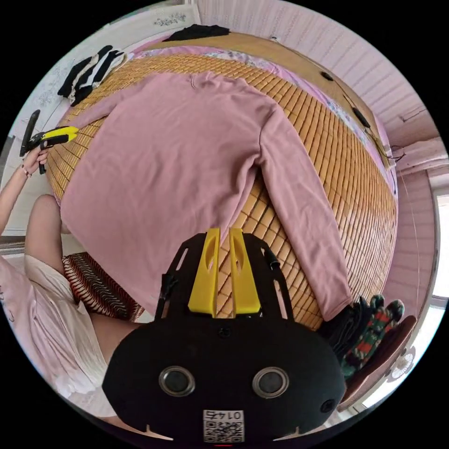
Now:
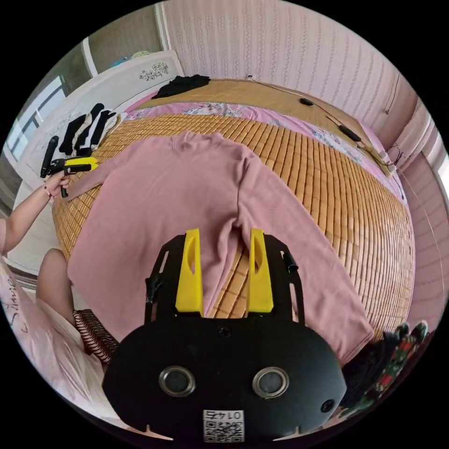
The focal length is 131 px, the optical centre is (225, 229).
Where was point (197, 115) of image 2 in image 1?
[217, 58]
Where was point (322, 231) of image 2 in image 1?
[322, 182]
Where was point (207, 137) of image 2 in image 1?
[230, 80]
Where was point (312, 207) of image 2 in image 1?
[316, 158]
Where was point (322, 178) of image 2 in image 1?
[328, 139]
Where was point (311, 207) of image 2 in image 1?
[316, 158]
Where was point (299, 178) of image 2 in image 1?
[309, 132]
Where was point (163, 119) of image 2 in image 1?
[179, 57]
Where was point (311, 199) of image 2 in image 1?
[317, 151]
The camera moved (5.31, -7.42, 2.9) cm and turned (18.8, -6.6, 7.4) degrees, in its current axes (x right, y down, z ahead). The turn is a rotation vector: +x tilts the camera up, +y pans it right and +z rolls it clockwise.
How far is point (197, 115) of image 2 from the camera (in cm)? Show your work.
Same point in image 1: (217, 58)
Lens distortion: too large to triangulate
Depth ≈ 48.4 cm
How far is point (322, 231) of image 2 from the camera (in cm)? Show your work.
Same point in image 1: (322, 182)
Lens distortion: too large to triangulate
Depth ≈ 26.0 cm
